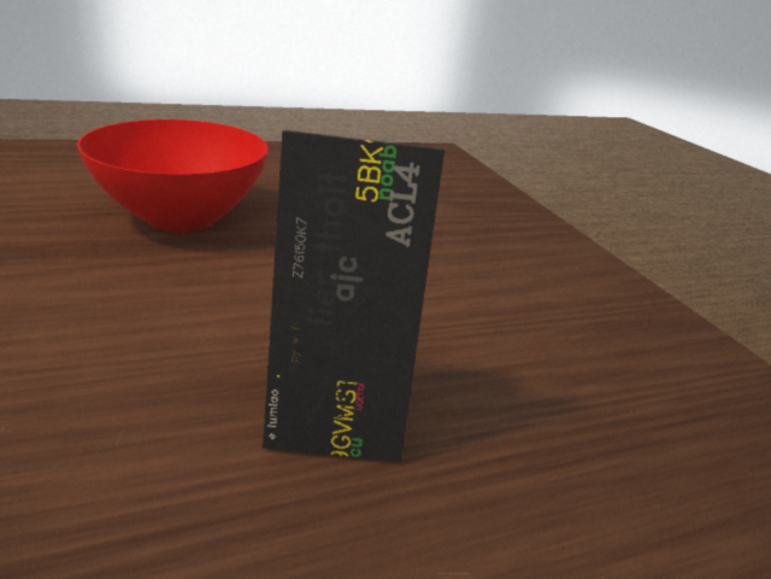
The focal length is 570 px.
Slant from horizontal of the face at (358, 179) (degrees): 76°
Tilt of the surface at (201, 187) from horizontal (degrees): 72°
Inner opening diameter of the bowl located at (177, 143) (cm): 16.5 cm
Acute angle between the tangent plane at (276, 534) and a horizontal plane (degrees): 0°
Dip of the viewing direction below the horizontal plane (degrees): 30°
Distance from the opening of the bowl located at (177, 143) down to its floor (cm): 7.5 cm
